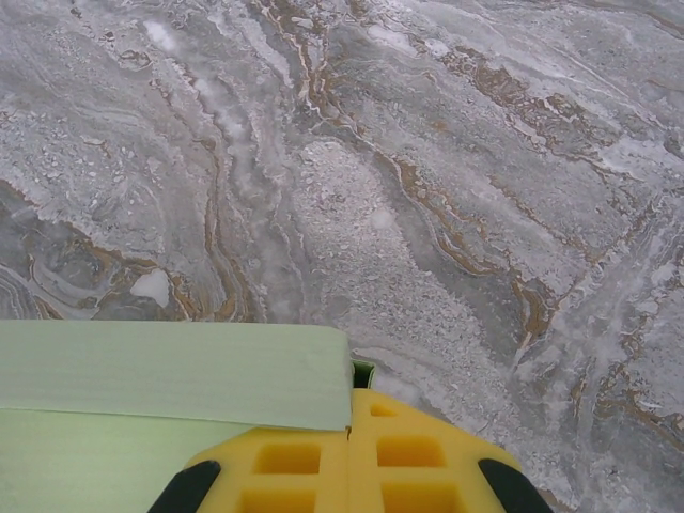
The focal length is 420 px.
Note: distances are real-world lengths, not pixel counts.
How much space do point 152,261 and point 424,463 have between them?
0.193 meters

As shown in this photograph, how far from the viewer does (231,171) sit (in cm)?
24.4

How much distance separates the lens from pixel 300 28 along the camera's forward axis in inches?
11.23

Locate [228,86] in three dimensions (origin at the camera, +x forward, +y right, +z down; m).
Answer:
(0.266, -0.074, -0.110)

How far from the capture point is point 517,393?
0.201 metres

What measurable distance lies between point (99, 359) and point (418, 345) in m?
0.152

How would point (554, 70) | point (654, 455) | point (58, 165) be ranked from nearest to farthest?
point (654, 455), point (58, 165), point (554, 70)

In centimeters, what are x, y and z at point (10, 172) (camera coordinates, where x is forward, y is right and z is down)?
(24.1, -19.5, -4.9)

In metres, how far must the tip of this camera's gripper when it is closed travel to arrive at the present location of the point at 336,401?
0.015

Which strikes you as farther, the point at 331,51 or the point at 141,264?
the point at 331,51

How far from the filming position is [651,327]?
0.214 m

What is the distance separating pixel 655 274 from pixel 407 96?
175mm

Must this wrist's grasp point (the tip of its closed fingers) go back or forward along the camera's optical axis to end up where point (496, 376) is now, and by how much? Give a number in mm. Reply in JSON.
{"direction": "forward", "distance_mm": 111}

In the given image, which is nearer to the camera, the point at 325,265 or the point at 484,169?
the point at 325,265

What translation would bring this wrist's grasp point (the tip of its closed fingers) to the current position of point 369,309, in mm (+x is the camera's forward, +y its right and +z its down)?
(122, 12, -8)

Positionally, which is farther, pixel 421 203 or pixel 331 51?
pixel 331 51

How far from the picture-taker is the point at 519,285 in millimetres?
221

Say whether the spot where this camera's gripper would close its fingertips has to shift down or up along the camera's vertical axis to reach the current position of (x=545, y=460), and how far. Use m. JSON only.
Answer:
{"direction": "down", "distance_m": 0.058}

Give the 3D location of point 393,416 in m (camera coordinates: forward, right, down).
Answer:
(0.079, 0.010, 0.030)

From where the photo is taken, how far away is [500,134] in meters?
0.256

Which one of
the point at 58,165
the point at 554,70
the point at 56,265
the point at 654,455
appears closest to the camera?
the point at 654,455

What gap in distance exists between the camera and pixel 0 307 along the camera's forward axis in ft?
0.697

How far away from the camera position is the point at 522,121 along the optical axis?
0.852ft

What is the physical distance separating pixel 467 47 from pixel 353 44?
7.8 centimetres

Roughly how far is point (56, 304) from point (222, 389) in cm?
18.1

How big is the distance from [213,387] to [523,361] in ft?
0.562

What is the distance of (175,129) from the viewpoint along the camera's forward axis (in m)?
0.254
